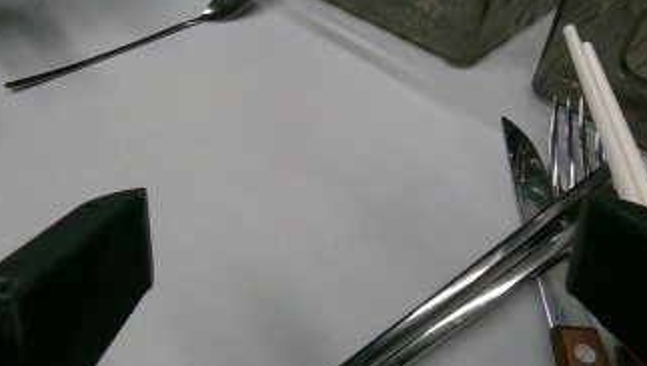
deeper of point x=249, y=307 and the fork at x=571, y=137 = fork at x=571, y=137
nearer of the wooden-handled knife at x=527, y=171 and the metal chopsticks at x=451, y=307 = metal chopsticks
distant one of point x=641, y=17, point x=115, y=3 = point x=115, y=3
